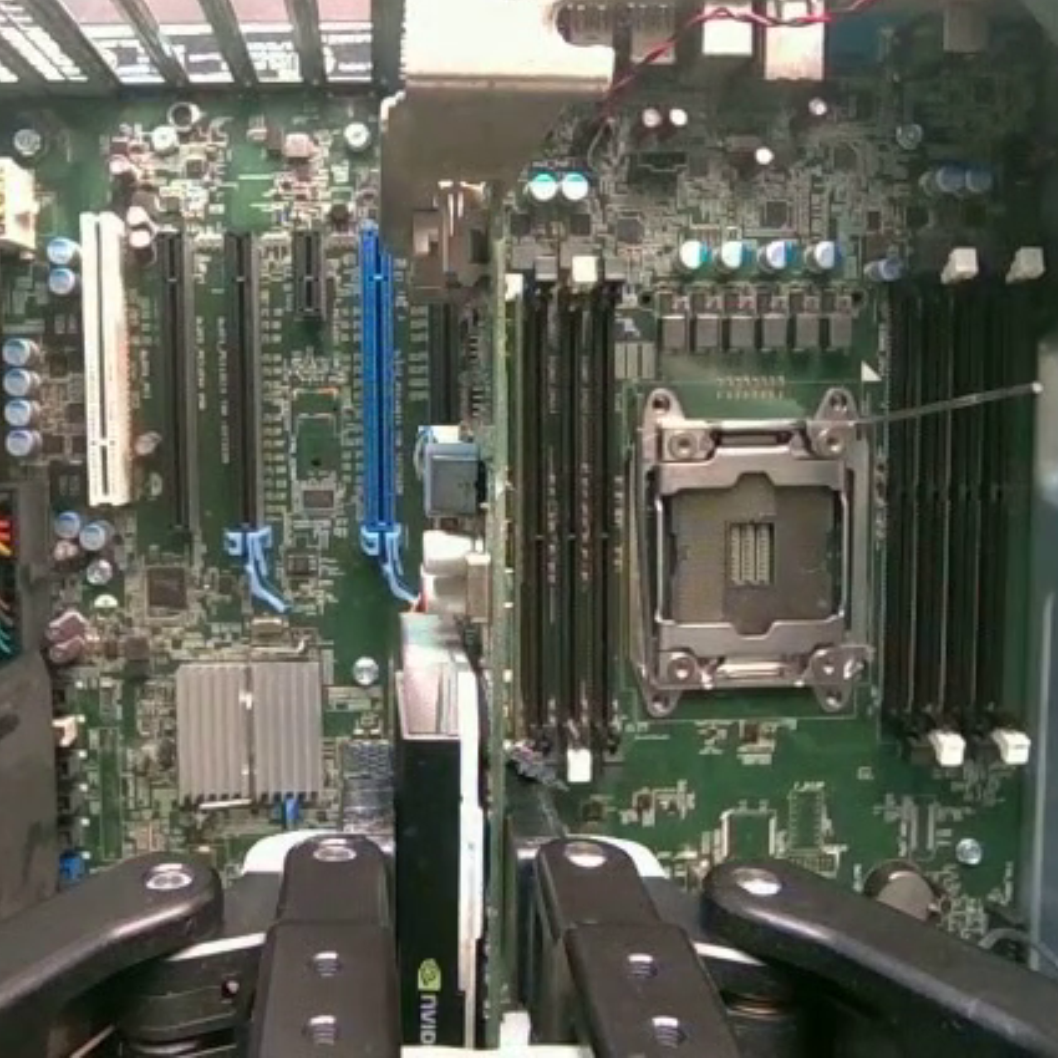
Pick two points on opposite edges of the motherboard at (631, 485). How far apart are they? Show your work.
True span ~ 30.5 cm
Edges: (51, 497), (1024, 477)
Apparent span = sqrt((1024 - 51)**2 + (497 - 477)**2) = 973 px
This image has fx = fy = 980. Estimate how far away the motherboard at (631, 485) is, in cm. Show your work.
Depth = focal length * true span / apparent span = 980 * 30.5 / 973 = 30.7 cm
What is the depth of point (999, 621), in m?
0.306
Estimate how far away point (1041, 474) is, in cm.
30.6
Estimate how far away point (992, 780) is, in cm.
31.4
